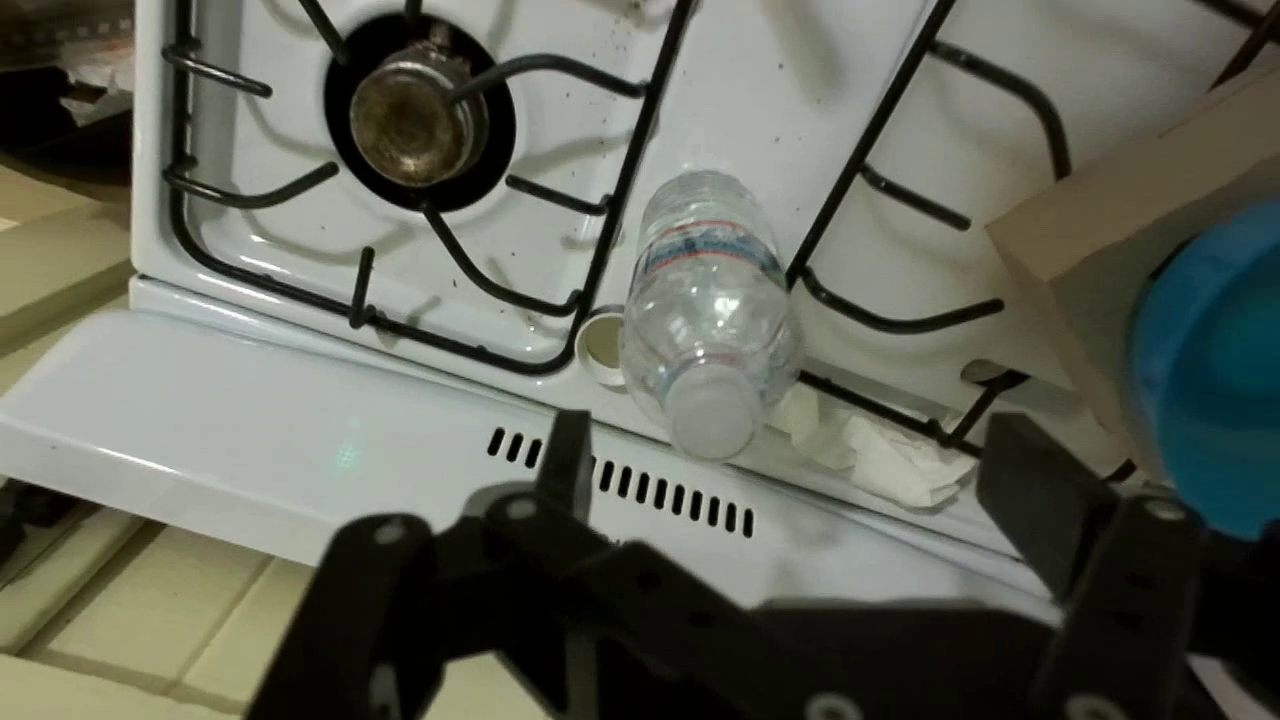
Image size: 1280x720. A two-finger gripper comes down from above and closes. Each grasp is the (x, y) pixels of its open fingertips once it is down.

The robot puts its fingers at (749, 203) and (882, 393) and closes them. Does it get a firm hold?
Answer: No

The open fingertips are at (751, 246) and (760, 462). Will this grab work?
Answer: Yes

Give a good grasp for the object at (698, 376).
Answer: [[648, 272], [781, 448]]

